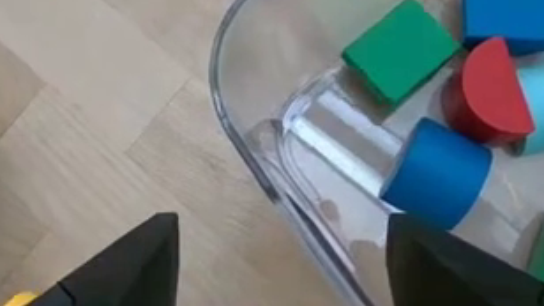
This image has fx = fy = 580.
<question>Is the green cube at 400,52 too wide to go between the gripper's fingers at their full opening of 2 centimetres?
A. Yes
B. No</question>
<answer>A.</answer>
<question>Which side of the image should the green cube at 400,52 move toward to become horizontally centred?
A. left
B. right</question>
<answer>A.</answer>
